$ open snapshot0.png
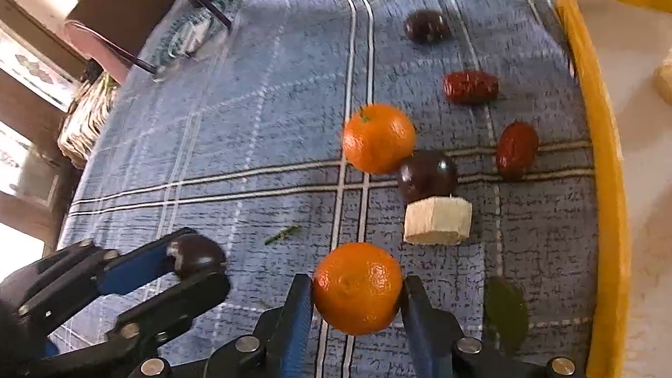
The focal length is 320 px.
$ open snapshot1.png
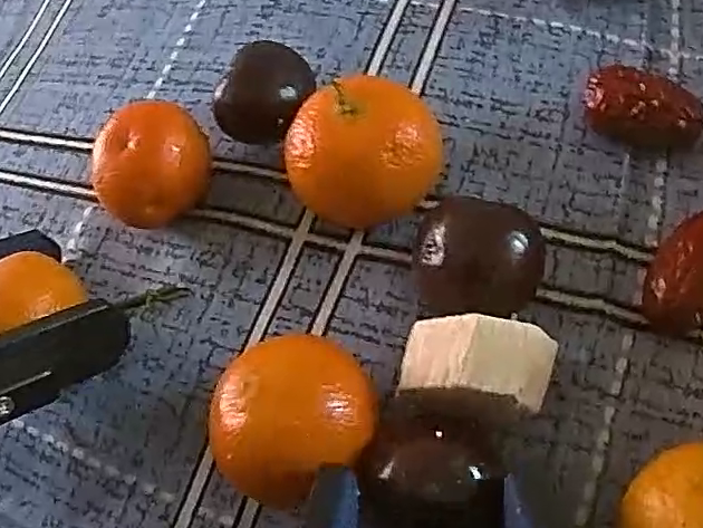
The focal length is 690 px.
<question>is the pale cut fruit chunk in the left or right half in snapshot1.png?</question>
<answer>right</answer>
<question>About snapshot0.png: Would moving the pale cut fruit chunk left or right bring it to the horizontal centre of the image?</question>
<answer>left</answer>
